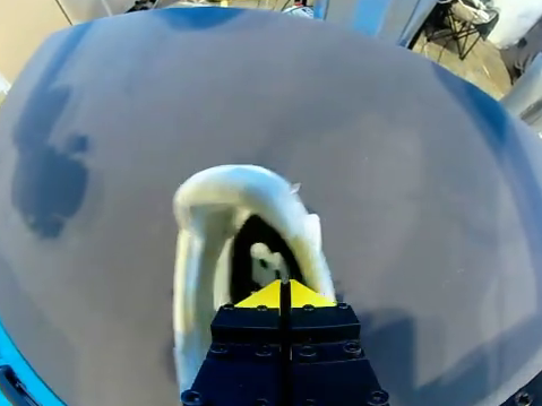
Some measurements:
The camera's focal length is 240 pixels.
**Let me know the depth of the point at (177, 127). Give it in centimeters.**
22.1 centimeters from the camera.

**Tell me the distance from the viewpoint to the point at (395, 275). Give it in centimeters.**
Close to 18.2 centimeters.

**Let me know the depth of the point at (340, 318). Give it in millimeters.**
The camera is 77 millimeters from the point at (340, 318).

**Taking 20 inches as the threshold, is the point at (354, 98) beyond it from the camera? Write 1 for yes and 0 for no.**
0

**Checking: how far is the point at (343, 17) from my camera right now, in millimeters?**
Its depth is about 475 millimeters.

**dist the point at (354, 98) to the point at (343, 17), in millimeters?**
Straight line: 471 millimeters.

